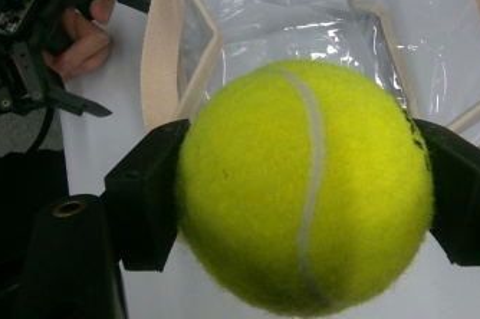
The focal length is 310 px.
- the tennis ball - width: 6.5cm
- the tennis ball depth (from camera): 6.6cm
